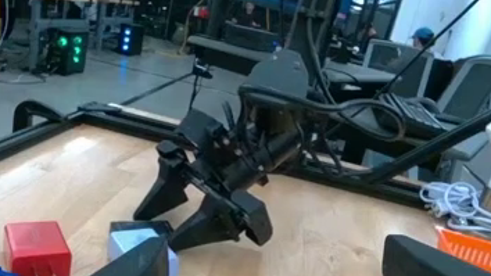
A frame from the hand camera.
Relative to my gripper, is the red block seen at (36,248) on the left or the right? Left.
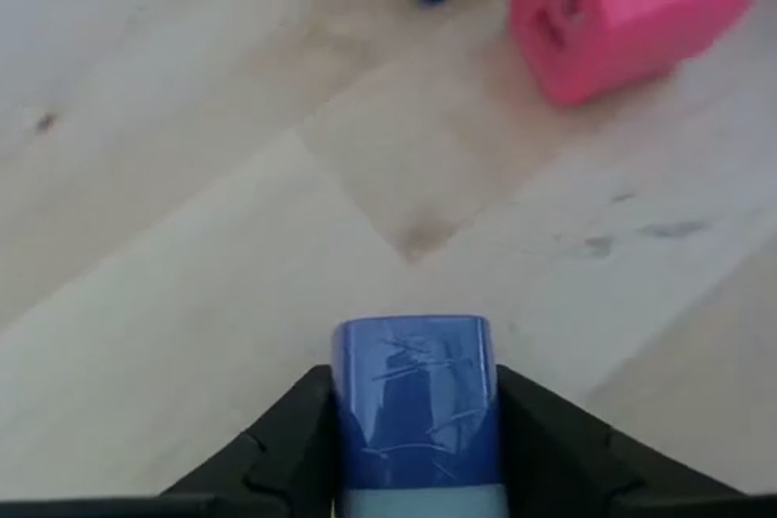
Relative to my gripper, is the pink block seen at (598,45) on the left or the right? Right.
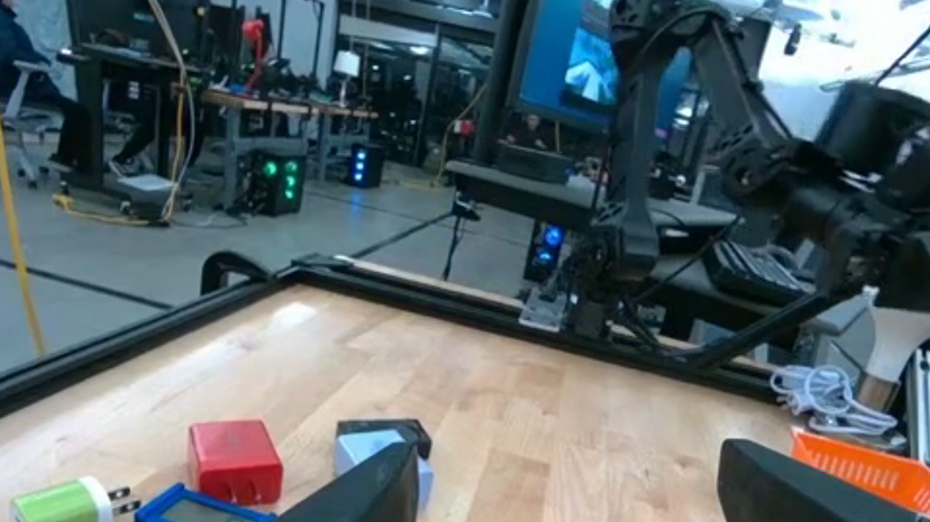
Relative to my gripper, is the red block seen at (233,455) on the left or the right? Left.
